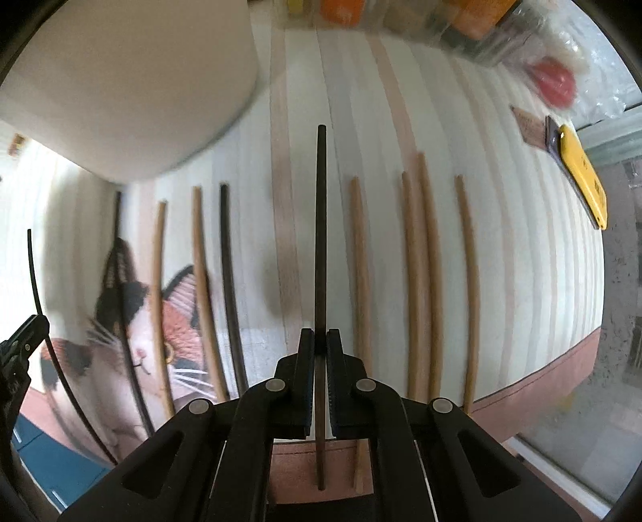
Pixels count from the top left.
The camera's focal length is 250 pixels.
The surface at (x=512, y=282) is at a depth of 17.8 cm.
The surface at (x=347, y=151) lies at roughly 15.0 cm from the camera.
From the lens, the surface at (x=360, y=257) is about 15.4 cm away.
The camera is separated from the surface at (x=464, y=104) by 16.5 cm.
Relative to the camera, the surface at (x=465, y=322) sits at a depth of 16.9 cm.
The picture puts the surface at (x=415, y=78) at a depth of 15.8 cm.
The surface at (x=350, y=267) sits 15.3 cm from the camera.
